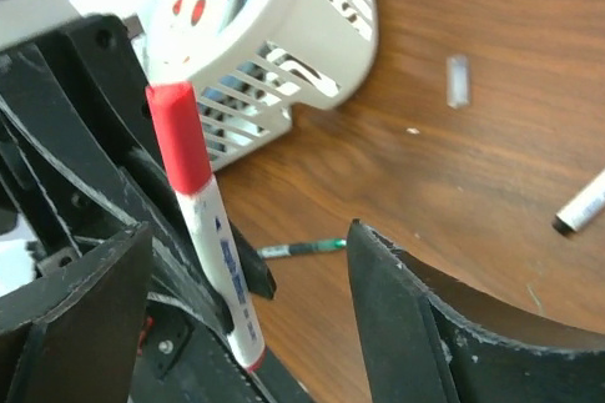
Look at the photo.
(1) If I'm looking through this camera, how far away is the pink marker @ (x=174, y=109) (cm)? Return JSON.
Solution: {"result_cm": 12.3}
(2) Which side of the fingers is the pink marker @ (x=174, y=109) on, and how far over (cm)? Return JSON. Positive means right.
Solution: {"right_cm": -1.8}
